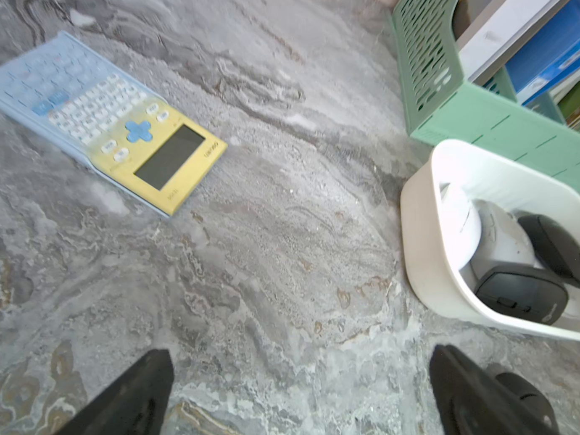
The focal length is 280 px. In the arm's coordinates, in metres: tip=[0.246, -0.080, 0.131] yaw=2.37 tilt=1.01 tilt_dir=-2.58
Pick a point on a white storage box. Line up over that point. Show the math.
White storage box: at (423, 253)
Spot straight below the gripper: (238, 359)
Gap right in the image ≈ 0.149 m
Gap up in the image ≈ 0.076 m
Image right, in the arm's axes = (cos(yaw), sin(yaw)) = (cos(2.37), sin(2.37)) = (-0.717, 0.697)
Image up, in the arm's axes = (-sin(yaw), cos(yaw)) = (-0.697, -0.717)
Move = gap right × image right + gap up × image up = 0.149 × (-0.717, 0.697) + 0.076 × (-0.697, -0.717) = (-0.160, 0.049) m
Target = tip + move = (0.246, -0.080) + (-0.160, 0.049) = (0.086, -0.031) m
Length of the move = √((-0.160)² + 0.049²) = 0.167 m
Already lined up (within 0.02 m)? 0.167 ≥ 0.02, so no
